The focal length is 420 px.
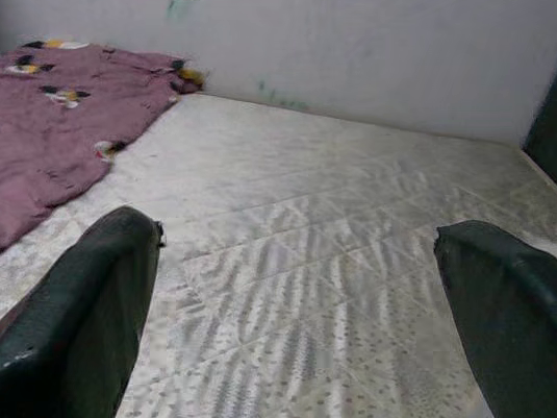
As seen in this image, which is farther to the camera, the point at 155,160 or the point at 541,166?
the point at 541,166

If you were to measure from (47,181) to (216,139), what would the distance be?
1.399 ft

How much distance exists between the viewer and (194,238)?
0.724 metres

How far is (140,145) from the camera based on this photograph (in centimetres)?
99.3

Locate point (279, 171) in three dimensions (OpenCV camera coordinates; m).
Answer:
(0.001, -0.086, 0.976)

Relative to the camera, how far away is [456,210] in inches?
37.01

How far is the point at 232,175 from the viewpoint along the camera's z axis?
0.931 metres

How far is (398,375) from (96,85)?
1088 mm

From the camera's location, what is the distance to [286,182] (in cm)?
93.8

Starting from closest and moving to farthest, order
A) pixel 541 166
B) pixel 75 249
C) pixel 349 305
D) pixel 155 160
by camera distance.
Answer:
pixel 75 249
pixel 349 305
pixel 155 160
pixel 541 166

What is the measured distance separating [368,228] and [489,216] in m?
0.311

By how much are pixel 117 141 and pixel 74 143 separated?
0.090 metres

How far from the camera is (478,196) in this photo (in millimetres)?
1006

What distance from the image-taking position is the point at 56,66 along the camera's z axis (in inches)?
48.50

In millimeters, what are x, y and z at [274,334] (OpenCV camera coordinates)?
(-6, 169, 570)

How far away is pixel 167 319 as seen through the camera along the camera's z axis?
565 millimetres

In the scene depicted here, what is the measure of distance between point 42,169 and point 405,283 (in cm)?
70.4

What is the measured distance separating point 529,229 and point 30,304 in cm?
102.2

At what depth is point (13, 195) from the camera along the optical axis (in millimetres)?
723

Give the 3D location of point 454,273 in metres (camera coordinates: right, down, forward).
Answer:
(0.040, 0.015, 0.096)

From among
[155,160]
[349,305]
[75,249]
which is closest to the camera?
[75,249]

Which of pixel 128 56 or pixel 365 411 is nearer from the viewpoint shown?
pixel 365 411

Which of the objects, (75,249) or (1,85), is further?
(1,85)
